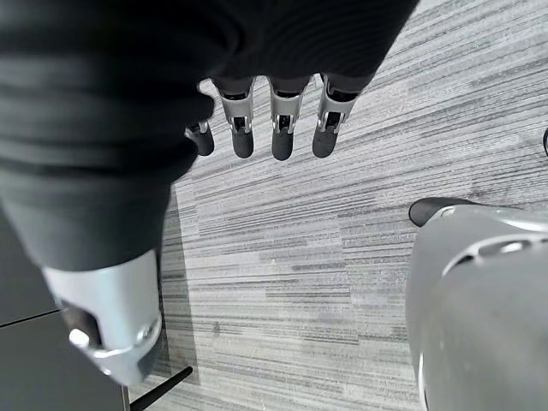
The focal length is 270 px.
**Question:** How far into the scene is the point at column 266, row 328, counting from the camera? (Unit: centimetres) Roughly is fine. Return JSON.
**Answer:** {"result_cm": 73}

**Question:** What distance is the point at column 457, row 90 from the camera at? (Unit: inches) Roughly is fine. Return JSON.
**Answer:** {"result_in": 19}

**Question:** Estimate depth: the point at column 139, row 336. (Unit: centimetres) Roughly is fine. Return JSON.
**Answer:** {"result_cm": 8}

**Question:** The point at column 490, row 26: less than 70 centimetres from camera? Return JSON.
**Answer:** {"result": true}

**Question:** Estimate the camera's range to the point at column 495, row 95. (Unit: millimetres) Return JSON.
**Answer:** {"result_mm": 466}

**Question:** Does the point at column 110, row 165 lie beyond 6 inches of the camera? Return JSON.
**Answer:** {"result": false}

